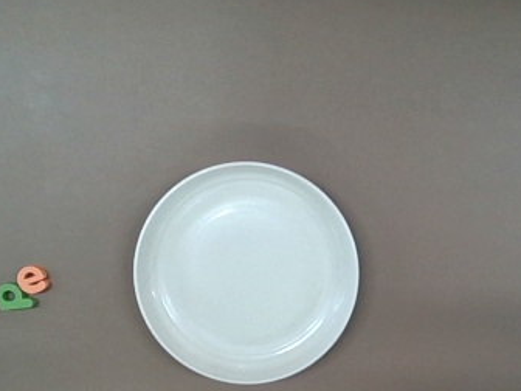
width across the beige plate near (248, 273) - 20 centimeters.
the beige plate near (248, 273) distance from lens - 55 centimeters.
